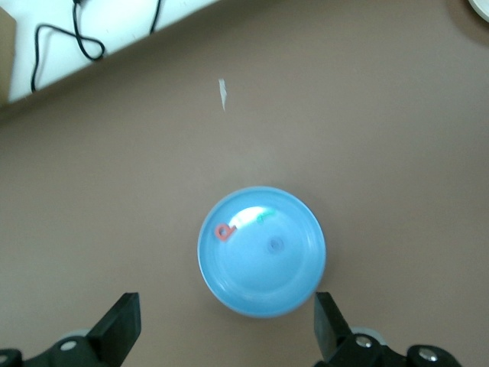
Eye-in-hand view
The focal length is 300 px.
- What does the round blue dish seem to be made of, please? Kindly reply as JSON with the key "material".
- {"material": "plastic"}
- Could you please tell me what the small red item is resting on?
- The small red item is resting on a blue plate.
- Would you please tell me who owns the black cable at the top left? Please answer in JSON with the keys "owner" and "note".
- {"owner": null, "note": "The photo can't show who owns the cable, so I can't tell."}
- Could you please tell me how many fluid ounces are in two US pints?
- Two US pints contain 32 US fluid ounces.
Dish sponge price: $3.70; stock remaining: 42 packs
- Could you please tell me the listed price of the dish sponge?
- The dish sponge is listed at $3.70.
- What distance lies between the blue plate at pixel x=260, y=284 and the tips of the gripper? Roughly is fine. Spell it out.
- Thirty-two centimetres
